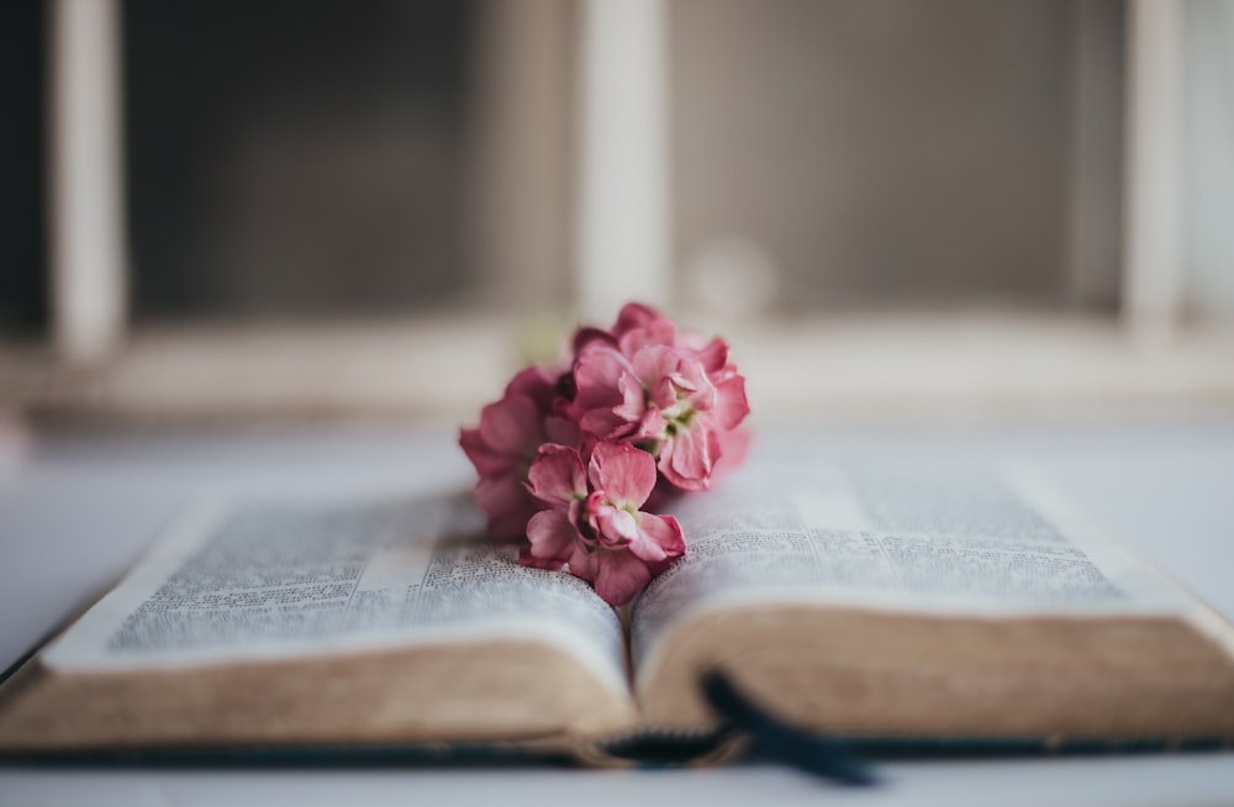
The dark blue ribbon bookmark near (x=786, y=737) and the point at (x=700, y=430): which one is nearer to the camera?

the dark blue ribbon bookmark near (x=786, y=737)

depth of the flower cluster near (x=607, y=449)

roughly 37.3 cm

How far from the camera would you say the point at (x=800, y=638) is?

roughly 33.5 cm

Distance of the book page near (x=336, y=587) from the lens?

roughly 37.4 cm

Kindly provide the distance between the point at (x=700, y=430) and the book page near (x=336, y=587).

roughly 9.4 cm

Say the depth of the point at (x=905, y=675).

roughly 33.5 cm

